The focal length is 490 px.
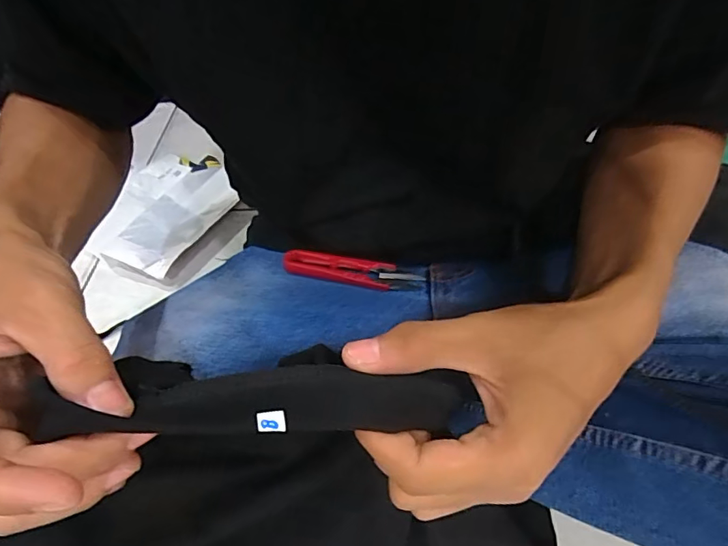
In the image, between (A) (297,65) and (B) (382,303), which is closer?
(B) (382,303)

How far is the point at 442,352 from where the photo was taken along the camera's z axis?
0.693 ft

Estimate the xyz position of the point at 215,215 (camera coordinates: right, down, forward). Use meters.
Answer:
(-0.184, -0.071, 0.602)

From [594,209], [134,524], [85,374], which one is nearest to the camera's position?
[85,374]

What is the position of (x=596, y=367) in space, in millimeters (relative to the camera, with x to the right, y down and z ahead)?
(103, 42, 215)

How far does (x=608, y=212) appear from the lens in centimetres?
29.6

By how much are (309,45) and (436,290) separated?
22.7cm

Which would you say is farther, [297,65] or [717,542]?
[297,65]

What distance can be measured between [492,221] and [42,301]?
0.261 m

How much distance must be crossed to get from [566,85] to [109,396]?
281 millimetres

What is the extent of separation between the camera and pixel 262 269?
37.4 cm

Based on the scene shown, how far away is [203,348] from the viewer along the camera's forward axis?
1.034 ft

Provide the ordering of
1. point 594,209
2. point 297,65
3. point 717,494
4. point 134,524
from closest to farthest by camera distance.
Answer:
point 134,524 < point 717,494 < point 594,209 < point 297,65

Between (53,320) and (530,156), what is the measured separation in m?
0.272

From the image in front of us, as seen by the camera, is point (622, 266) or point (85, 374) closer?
point (85, 374)

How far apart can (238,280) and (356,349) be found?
179 millimetres

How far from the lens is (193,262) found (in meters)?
0.590

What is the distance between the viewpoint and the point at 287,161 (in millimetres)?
425

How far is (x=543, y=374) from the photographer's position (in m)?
0.204

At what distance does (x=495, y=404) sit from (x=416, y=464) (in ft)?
0.137

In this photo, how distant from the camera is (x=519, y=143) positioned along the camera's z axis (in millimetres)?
304

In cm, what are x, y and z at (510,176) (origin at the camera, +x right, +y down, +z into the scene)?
(9.5, -6.3, 31.6)

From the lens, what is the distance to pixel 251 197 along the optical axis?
0.446 metres
